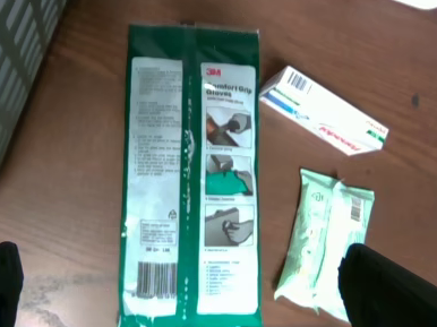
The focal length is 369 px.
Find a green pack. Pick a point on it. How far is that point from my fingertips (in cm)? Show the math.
Where the fingertips would meet: at (174, 264), depth ≈ 9.5 cm
Green pack: at (193, 179), depth ≈ 35.1 cm
Ahead = object depth - fingertip depth = 35.1 - 9.5 = 25.6 cm
Right of the fingertips ≈ 1.5 cm
Down from the fingertips ≈ 0.9 cm
Total distance = √(ahead² + right² + down²) = √(25.6² + 1.5² + 0.9²) = 25.7 cm
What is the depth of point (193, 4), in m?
0.398
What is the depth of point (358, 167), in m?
0.402
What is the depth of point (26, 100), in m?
0.350
